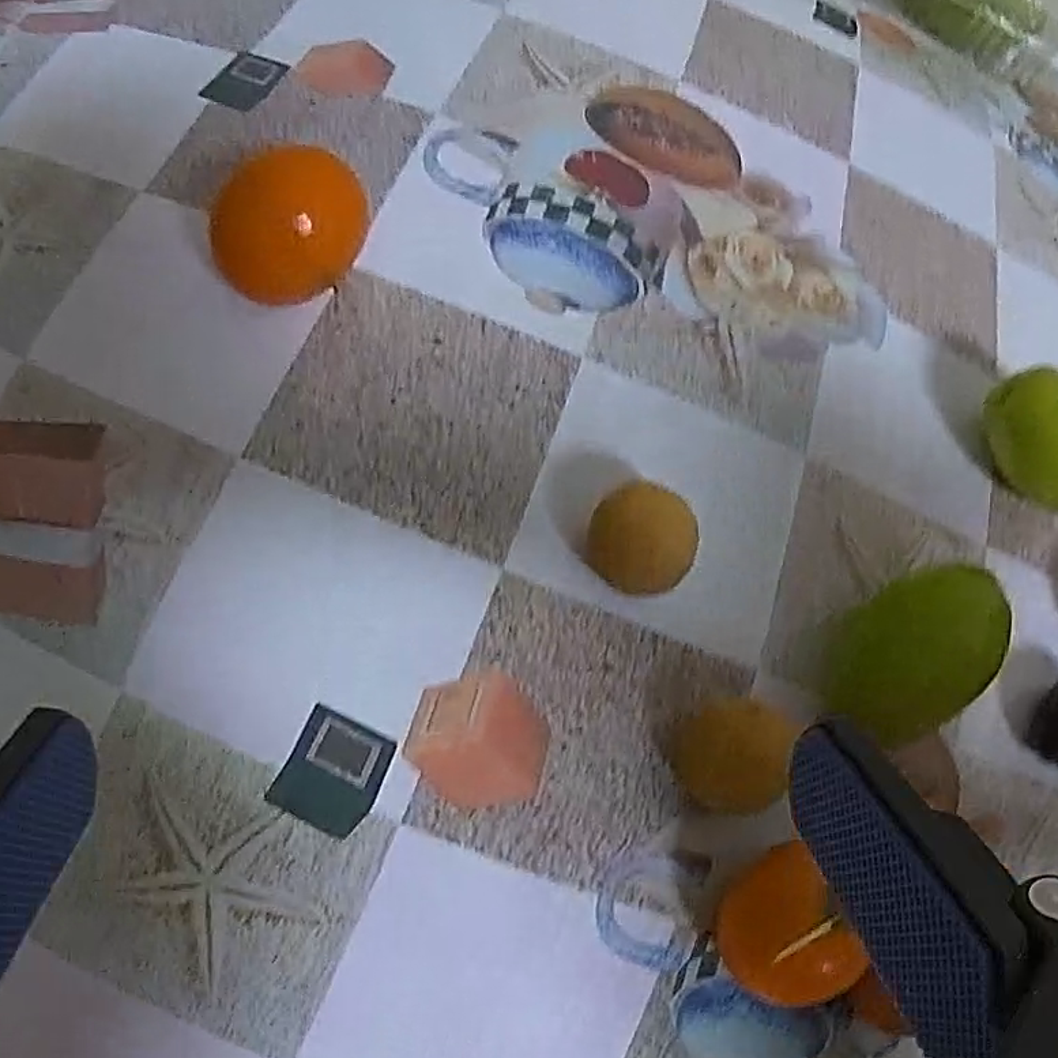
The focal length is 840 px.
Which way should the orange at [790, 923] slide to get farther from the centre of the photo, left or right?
Right
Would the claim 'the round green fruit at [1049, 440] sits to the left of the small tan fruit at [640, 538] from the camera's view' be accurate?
No
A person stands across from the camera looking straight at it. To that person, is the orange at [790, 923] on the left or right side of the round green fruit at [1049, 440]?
Right
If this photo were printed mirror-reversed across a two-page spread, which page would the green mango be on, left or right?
Left
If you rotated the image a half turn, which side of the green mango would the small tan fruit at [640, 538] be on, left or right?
Right
